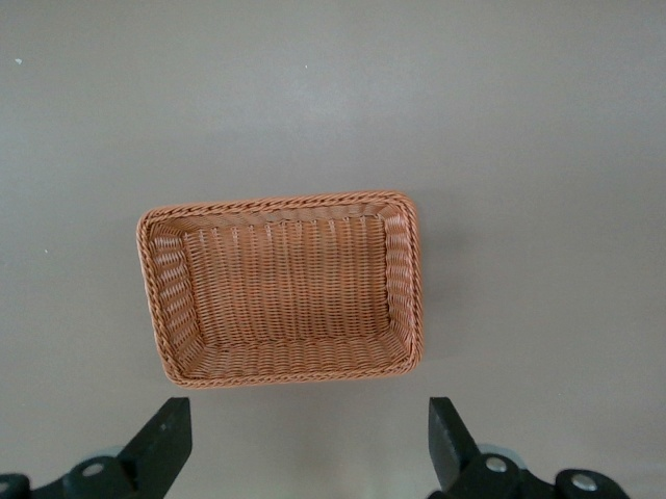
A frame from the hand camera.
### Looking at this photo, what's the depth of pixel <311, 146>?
roughly 52.7 cm

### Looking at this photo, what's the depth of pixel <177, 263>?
roughly 53.9 cm

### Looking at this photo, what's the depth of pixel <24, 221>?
roughly 54.6 cm

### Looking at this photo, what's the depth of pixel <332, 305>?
roughly 56.8 cm

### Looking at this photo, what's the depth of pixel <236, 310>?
roughly 56.9 cm

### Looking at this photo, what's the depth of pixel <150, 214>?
roughly 48.2 cm

